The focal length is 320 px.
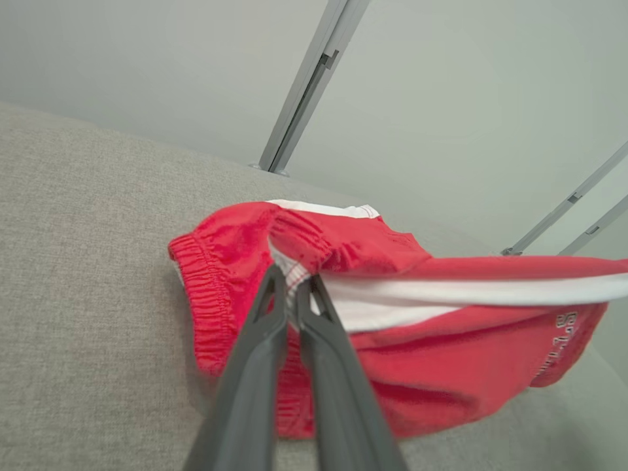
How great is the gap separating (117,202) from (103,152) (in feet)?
0.265

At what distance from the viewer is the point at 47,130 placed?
26.5 cm

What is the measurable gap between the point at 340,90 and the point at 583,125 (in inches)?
29.04

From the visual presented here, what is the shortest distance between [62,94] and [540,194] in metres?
1.280

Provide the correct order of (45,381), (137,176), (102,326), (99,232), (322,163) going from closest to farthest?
1. (45,381)
2. (102,326)
3. (99,232)
4. (137,176)
5. (322,163)

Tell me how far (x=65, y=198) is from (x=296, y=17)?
1.666ft

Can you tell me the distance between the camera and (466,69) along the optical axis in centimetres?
71.4

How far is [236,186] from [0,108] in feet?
0.703

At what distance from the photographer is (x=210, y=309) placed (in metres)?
0.166

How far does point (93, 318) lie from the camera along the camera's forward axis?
157 mm

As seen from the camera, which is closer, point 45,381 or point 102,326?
point 45,381

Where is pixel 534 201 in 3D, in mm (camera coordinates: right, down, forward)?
(724, -111, 1079)

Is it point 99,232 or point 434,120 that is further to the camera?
point 434,120

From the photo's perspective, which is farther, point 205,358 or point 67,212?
point 67,212

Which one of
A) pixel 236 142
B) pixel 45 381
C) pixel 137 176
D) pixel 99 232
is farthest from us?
pixel 236 142

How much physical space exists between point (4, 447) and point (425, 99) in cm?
82.1

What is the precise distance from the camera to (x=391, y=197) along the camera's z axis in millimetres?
905

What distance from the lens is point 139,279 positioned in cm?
18.7

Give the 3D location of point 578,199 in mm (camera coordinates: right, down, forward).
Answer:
(904, -124, 1114)

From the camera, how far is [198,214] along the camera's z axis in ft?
0.852

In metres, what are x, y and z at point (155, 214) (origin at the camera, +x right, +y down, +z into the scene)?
(-0.119, -0.016, 0.237)

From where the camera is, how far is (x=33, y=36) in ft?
1.481

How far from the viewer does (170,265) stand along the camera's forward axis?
205 millimetres
